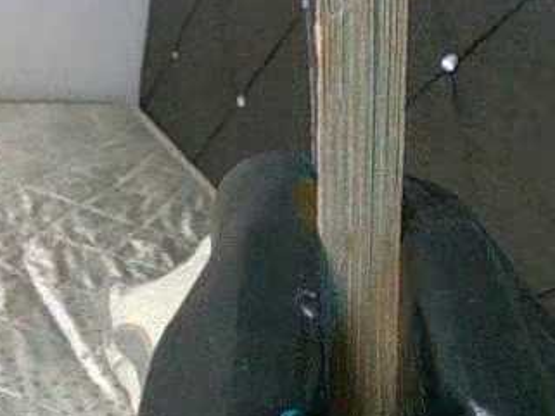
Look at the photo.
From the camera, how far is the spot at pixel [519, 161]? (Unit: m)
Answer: Roughly 0.644 metres
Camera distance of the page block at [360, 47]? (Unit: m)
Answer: Roughly 0.070 metres
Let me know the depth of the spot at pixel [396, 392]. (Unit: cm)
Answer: Roughly 7.5 centimetres
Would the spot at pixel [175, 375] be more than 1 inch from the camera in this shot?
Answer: Yes
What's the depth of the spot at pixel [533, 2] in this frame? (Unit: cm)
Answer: Roughly 62.5 centimetres
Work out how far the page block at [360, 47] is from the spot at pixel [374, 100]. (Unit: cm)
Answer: Roughly 0.6 centimetres
